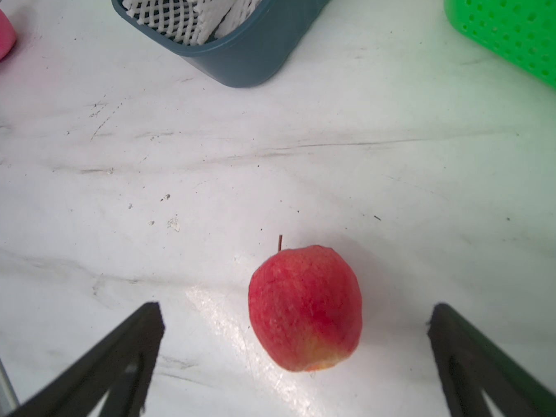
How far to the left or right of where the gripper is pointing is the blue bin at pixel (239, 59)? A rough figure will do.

left 4 cm

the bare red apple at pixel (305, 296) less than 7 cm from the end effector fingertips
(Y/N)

Y

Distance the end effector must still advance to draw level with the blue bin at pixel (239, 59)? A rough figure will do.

about 14 cm

